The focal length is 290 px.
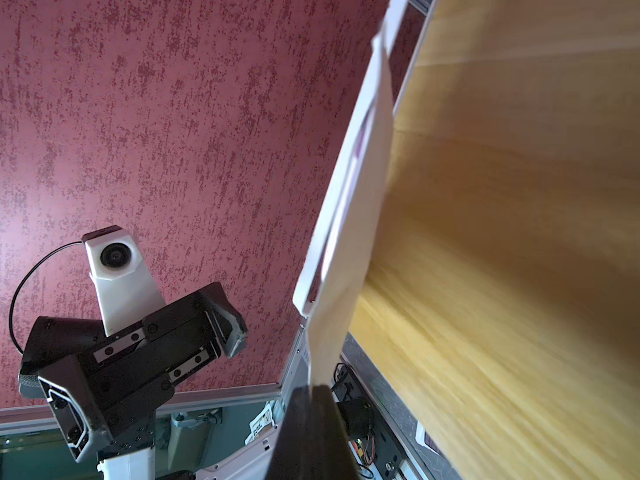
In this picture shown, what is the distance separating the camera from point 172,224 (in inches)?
23.34

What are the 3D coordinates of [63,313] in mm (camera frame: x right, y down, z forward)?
(-512, 137, 568)

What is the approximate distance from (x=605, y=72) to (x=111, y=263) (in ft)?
0.986

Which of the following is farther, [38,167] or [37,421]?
[37,421]

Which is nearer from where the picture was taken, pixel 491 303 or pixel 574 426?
pixel 574 426

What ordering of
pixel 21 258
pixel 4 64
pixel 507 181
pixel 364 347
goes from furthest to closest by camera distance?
pixel 21 258 > pixel 4 64 > pixel 364 347 > pixel 507 181

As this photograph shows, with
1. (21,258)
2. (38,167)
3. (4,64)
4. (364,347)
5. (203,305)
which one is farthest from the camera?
(21,258)

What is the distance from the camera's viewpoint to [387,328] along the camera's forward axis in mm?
146

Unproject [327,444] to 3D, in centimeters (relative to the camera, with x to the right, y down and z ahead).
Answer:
(0.2, 4.5, 7.0)

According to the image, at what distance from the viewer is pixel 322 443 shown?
0.070m

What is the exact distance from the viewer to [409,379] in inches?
5.21

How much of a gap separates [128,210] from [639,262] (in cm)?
65.2

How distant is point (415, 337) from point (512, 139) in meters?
0.082

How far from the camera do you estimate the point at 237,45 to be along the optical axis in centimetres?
52.5

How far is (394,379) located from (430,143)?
0.339 ft

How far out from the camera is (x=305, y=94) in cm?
61.3

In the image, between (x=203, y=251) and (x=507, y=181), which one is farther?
(x=203, y=251)

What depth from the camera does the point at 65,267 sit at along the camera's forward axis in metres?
0.537

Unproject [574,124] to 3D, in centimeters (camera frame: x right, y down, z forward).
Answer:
(7.9, -3.3, 9.4)

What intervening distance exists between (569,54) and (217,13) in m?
0.563

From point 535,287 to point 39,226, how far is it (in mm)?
688

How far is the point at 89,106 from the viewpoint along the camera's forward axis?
1.518 ft

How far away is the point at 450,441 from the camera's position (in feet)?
0.376
